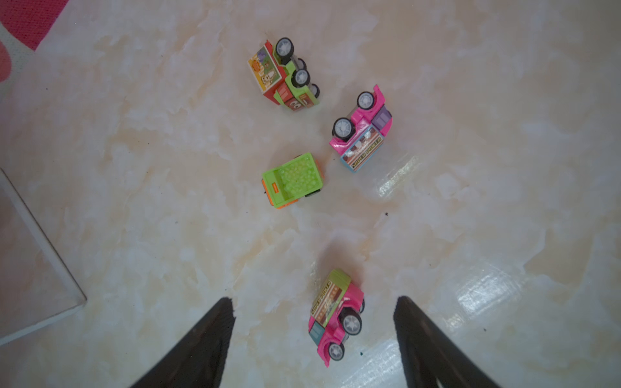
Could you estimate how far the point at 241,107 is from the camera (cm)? 19.5 centimetres
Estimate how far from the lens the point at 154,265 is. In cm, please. 21.4 centimetres
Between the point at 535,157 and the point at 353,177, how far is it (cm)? 12.0 centimetres
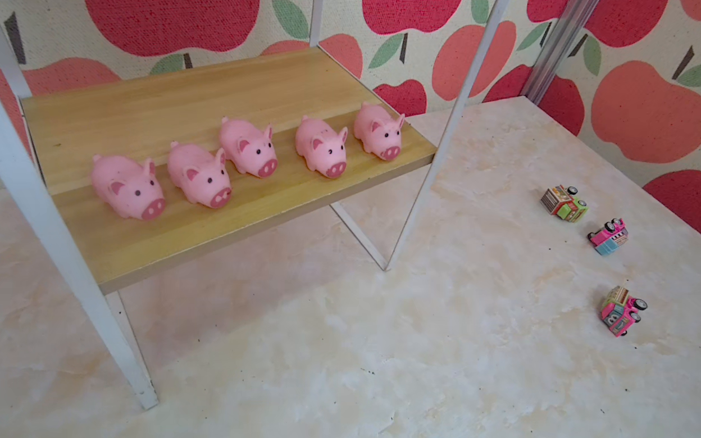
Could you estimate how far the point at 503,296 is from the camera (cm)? 47.0 centimetres
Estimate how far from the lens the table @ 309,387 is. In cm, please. 34.5 centimetres
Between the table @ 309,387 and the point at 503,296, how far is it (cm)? 26.2 centimetres
